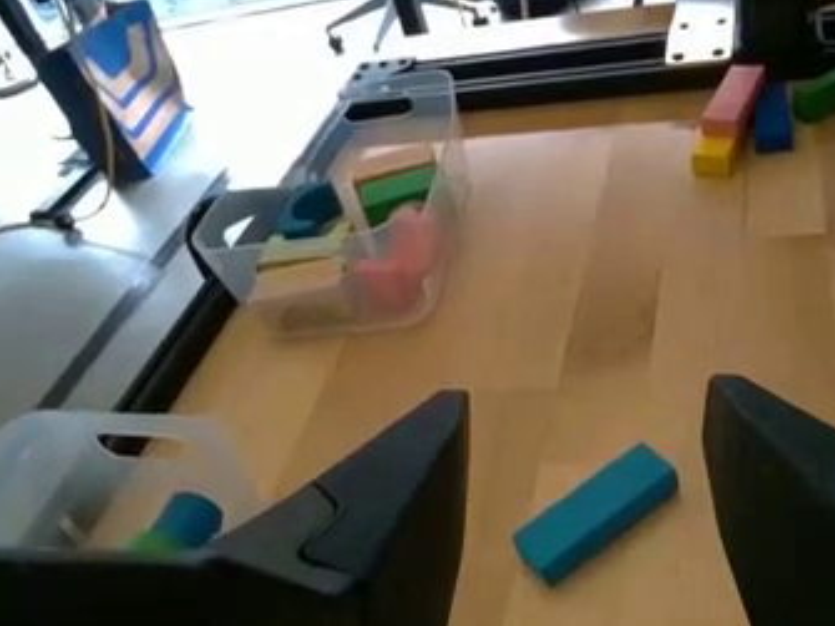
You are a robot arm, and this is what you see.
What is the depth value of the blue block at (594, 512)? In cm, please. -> The camera is 35.2 cm from the blue block at (594, 512).
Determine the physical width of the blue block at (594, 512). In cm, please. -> About 3.0 cm, judging by the image.
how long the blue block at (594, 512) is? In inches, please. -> 3.1 in.
